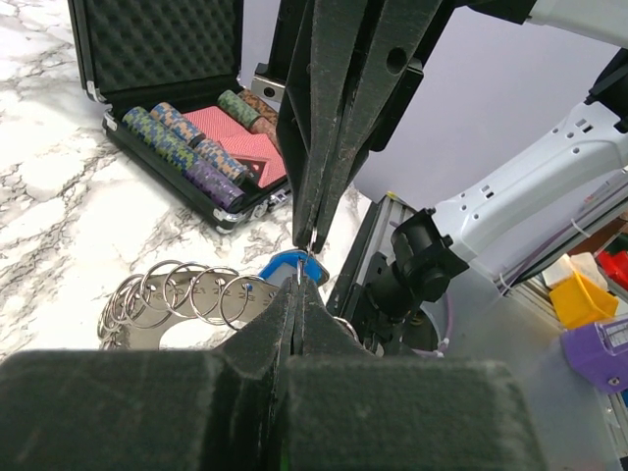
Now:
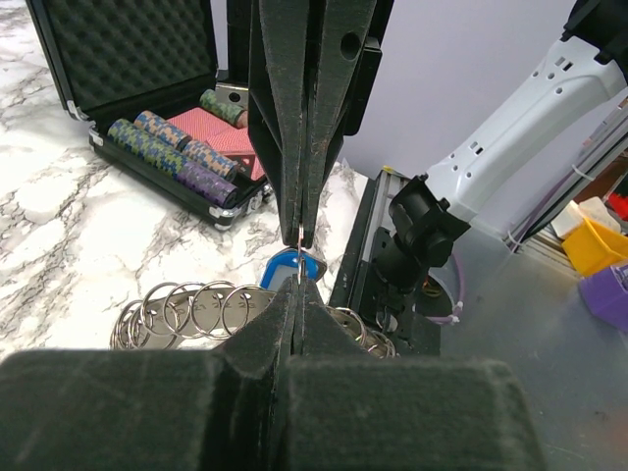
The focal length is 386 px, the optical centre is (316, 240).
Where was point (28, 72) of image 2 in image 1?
[51, 44]
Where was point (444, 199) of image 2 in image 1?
[447, 236]
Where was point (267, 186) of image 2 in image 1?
[273, 196]
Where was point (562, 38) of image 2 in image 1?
[586, 101]
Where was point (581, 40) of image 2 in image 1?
[604, 106]
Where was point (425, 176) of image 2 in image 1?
[432, 210]
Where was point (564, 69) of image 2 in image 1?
[584, 130]
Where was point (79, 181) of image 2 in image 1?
[87, 162]
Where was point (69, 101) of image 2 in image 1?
[89, 81]
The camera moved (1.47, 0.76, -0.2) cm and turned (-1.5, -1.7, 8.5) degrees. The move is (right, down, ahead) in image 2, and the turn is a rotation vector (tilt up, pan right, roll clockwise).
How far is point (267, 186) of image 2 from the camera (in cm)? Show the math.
In image 1: (273, 196)
Lens distortion: small
With the camera's turn undone = (273, 196) rotated by (1.5, 1.7, -8.5) degrees = (278, 192)
Parallax in x = 278 - 267 = 11 px
Pixels from centre = 278 - 316 = -38 px
Depth = (focal length * move right - pixels from centre * move ahead) / parallax = (386 * 1.47 - (-38) * (-0.2)) / 11 = (567.42 - 7.6) / 11 = 559.82 / 11 = 50.9 cm
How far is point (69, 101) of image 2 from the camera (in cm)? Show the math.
In image 1: (89, 81)
Lens distortion: small
With the camera's turn undone = (89, 81) rotated by (1.5, 1.7, -8.5) degrees = (81, 106)
Parallax in x = 81 - 69 = 12 px
Pixels from centre = 81 - 316 = -235 px
Depth = (focal length * move right - pixels from centre * move ahead) / parallax = (386 * 1.47 - (-235) * (-0.2)) / 12 = (567.42 - 47) / 12 = 520.42 / 12 = 43.4 cm
